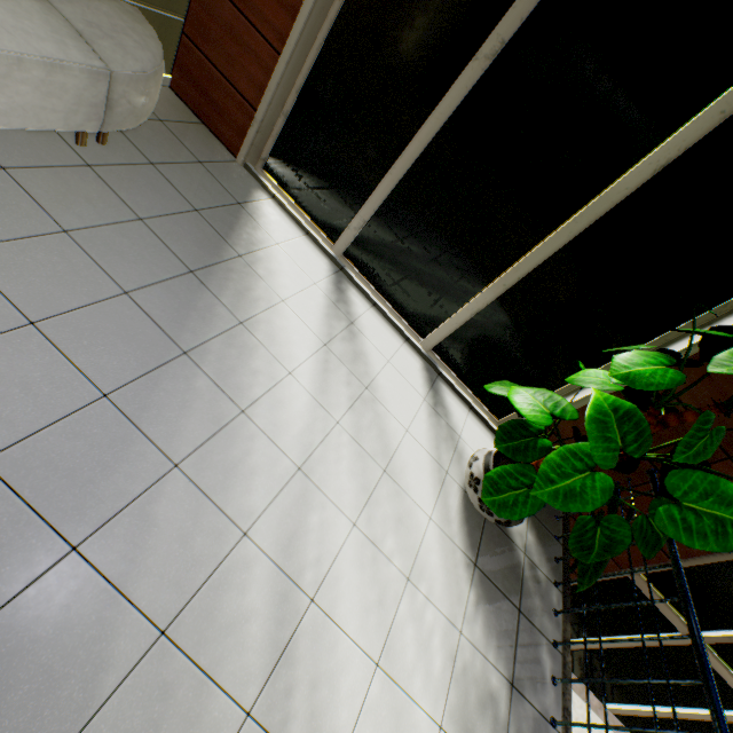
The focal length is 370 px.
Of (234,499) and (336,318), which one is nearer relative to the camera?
(234,499)

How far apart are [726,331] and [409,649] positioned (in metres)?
2.76

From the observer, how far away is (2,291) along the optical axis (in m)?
1.82

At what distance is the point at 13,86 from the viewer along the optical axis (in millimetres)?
2000

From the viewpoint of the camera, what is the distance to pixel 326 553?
212 cm

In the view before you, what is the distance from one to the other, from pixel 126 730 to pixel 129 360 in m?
1.58

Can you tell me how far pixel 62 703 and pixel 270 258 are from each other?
9.49ft

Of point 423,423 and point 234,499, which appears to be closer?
point 234,499

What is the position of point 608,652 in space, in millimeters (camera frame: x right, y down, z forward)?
(3294, 3886, 4984)

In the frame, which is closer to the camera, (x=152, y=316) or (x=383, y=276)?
(x=152, y=316)

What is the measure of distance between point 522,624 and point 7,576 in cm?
308

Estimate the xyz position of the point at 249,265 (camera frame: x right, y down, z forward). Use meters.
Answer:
(-0.96, -0.83, 3.01)

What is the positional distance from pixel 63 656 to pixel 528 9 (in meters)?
4.20

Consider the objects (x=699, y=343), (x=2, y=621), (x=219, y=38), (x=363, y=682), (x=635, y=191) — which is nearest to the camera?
(x=2, y=621)

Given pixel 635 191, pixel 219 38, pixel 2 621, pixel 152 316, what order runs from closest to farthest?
pixel 2 621, pixel 152 316, pixel 635 191, pixel 219 38

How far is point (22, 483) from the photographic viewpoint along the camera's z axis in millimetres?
1497

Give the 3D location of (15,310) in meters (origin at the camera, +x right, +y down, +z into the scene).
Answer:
(-1.73, -0.27, 1.81)

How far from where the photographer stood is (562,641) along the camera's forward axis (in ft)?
9.15

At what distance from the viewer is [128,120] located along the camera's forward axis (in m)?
2.69

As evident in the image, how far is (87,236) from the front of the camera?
2.26 metres

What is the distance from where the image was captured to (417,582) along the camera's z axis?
7.82 feet

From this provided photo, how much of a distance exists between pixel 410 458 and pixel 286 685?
163 cm

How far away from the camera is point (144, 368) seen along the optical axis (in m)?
2.05
